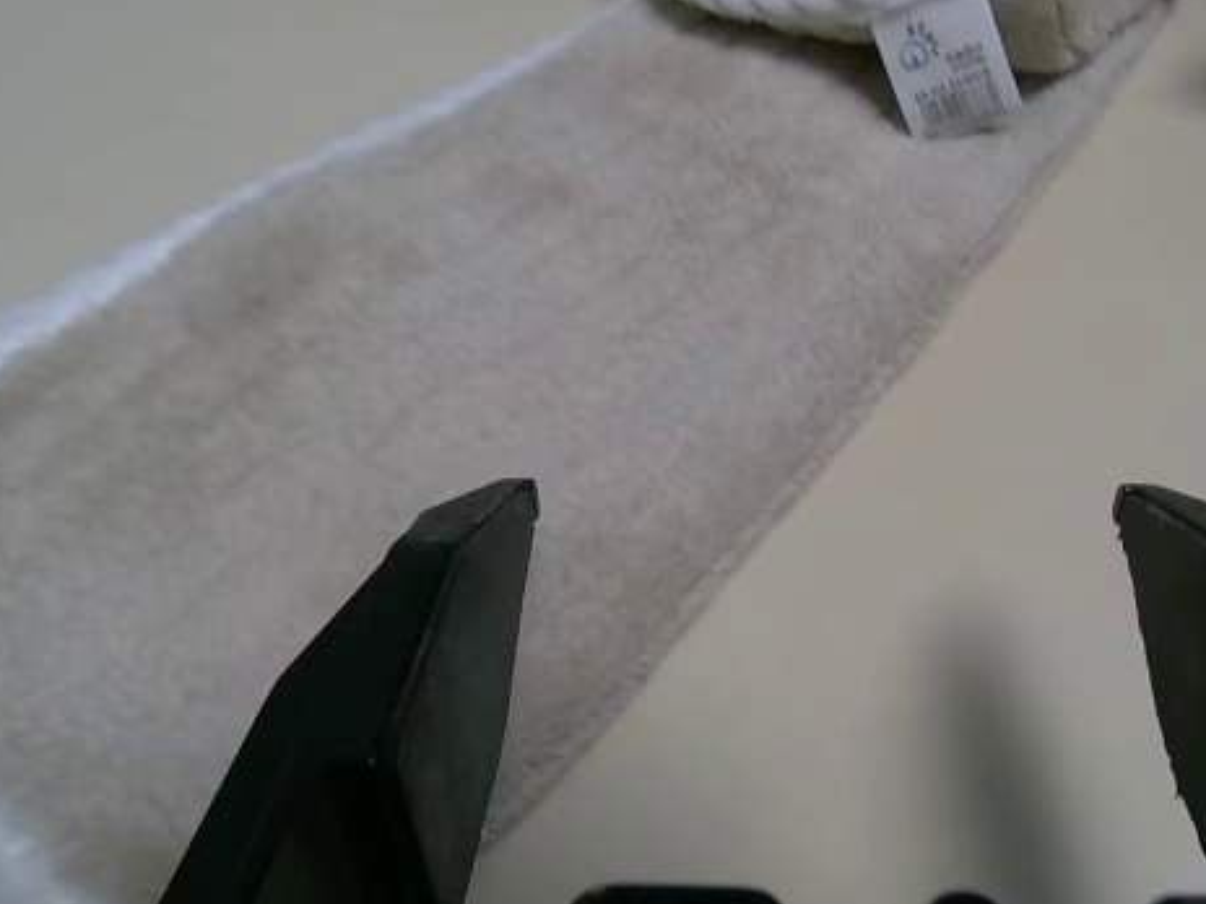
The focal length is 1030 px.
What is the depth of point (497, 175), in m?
0.232
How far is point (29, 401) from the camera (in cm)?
18.4
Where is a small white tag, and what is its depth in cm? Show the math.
Position in the image: (942, 42)
Edges: (924, 1), (973, 130)
Size in pixels = sqrt((973 - 924)^2 + (130 - 1)^2) = 138 px
Actual size ≈ 3.3 cm
Distance = focal length * actual size / size in pixels = 1030 * 3.3 / 138 = 24.6 cm
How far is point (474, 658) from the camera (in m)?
0.098
